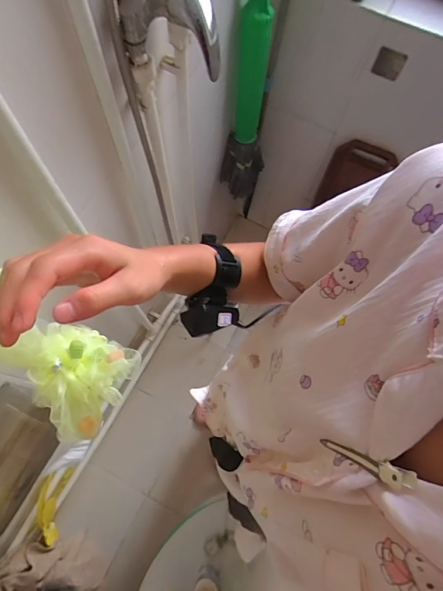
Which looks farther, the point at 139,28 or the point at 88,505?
the point at 88,505

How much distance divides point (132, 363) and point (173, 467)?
1030 mm

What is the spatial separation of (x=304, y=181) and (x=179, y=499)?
4.730 ft

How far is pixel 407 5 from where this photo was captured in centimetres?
90.8

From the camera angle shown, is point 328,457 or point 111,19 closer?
point 328,457

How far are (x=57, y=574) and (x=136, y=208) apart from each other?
0.94m

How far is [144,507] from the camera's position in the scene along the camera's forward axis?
4.316 feet

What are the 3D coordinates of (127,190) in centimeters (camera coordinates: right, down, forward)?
(-18.5, -20.7, 70.4)

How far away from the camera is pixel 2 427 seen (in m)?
0.59

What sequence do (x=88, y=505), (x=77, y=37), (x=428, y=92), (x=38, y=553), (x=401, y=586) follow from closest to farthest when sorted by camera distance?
(x=401, y=586), (x=77, y=37), (x=38, y=553), (x=428, y=92), (x=88, y=505)

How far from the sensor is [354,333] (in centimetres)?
24.3

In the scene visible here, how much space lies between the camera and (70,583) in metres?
0.92

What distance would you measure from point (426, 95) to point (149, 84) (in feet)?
3.12

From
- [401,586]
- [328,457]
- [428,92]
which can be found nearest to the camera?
[401,586]

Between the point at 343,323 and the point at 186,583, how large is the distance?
2.987ft

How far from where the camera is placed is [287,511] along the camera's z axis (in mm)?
300

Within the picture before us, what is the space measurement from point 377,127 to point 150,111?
0.97 metres

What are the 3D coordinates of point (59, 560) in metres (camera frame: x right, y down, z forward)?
(-0.431, 0.703, 0.949)

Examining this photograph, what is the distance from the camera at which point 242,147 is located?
113.9 centimetres

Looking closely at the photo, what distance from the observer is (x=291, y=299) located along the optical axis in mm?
395

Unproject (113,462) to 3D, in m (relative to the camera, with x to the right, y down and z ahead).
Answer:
(-0.399, 0.619, 1.327)

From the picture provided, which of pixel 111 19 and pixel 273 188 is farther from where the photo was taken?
pixel 273 188

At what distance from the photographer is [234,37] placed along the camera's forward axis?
90.2 cm
